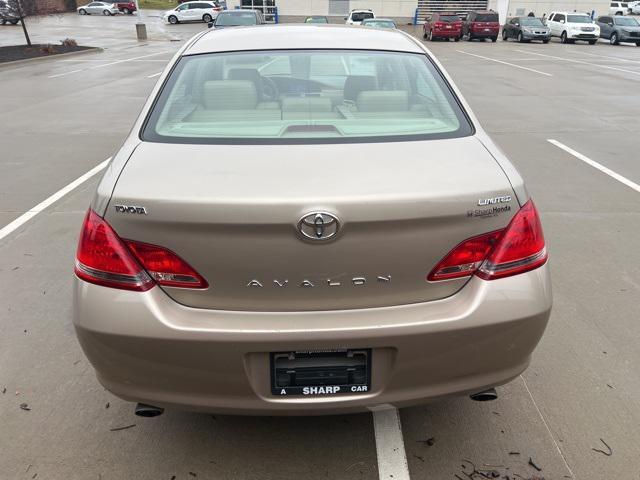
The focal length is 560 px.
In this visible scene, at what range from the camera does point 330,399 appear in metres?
2.14

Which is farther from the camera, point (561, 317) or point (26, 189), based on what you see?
point (26, 189)

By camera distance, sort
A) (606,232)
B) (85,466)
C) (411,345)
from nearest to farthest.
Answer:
(411,345) < (85,466) < (606,232)

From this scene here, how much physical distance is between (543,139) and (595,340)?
238 inches

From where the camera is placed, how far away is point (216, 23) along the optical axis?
73.0 ft

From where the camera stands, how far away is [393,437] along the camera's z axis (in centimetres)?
262

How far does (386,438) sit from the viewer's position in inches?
103

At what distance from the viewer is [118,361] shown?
83.2 inches

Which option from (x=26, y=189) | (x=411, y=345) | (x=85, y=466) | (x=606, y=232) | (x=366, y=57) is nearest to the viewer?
(x=411, y=345)

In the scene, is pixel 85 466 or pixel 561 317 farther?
pixel 561 317

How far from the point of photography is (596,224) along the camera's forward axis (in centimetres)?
528

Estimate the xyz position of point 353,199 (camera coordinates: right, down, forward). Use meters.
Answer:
(0.12, -0.14, 1.98)

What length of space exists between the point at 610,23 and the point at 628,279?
127ft

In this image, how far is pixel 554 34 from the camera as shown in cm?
3766

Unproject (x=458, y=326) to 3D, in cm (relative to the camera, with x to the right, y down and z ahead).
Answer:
(51, 32, 207)

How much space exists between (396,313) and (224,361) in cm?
65

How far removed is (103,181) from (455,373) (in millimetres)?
1568

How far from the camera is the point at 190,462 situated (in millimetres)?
2484

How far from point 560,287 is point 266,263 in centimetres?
282

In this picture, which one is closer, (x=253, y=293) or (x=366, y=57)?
(x=253, y=293)

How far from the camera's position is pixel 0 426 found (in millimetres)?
2699

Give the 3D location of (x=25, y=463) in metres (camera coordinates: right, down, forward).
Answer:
(-1.30, 0.98, 2.47)

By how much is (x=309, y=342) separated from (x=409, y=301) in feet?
1.35
